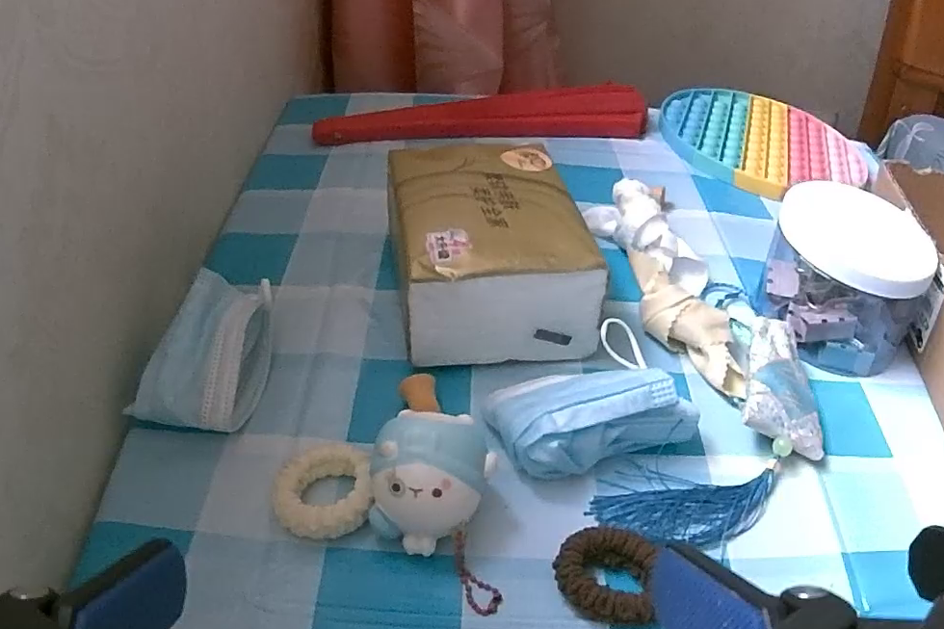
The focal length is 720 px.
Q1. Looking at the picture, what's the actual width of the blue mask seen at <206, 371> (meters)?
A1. 0.054 m

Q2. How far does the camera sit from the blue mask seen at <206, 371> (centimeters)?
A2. 31.4 cm

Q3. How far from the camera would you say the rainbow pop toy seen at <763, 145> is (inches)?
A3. 20.9 in

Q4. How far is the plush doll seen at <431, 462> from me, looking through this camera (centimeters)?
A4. 25.6 cm

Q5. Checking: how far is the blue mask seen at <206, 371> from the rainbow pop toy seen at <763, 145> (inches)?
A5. 18.8 in

